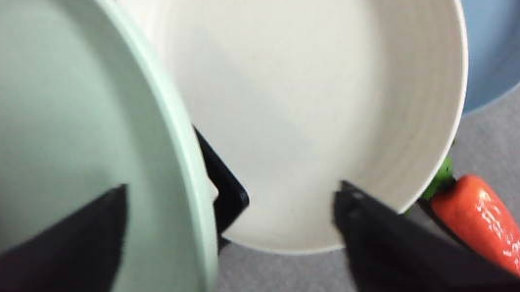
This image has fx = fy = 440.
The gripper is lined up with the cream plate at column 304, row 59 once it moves 1.5 in to the right and 0.5 in up.
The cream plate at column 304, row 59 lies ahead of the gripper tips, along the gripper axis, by 4.5 in.
